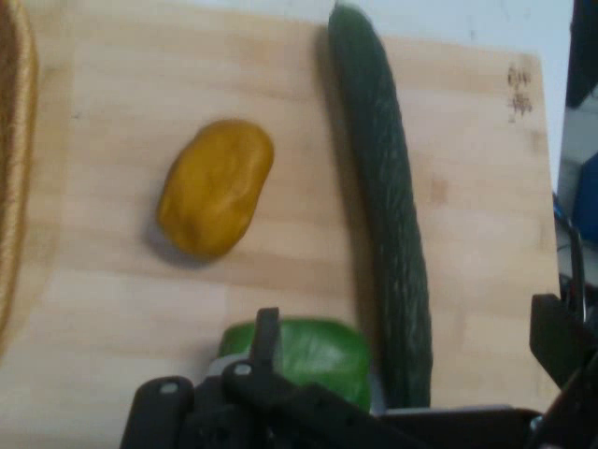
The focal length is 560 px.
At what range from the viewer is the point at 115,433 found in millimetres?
329

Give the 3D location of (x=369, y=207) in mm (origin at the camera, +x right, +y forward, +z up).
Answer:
(46, 372, 11)

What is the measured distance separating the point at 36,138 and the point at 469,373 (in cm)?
32.2

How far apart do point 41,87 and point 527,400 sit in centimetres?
38.5

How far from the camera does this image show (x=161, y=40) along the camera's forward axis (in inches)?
16.34

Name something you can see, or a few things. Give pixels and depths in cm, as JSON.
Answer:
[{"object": "board", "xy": [122, 85], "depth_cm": 40.0}, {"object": "potato", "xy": [214, 186], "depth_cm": 33.3}, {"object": "pepper", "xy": [314, 350], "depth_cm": 31.2}]

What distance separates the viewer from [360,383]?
0.315 m

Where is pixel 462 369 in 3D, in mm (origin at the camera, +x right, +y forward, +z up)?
(105, 366, -93)

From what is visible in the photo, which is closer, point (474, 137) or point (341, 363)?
point (341, 363)

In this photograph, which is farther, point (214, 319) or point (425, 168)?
point (425, 168)

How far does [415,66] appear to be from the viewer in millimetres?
435

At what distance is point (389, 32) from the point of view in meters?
0.445

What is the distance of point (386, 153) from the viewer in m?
0.370

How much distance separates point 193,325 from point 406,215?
5.94 inches

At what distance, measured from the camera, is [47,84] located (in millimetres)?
393

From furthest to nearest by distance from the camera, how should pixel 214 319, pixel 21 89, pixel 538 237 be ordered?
pixel 538 237
pixel 214 319
pixel 21 89

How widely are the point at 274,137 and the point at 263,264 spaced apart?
0.306ft

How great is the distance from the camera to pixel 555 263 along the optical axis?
40.0cm
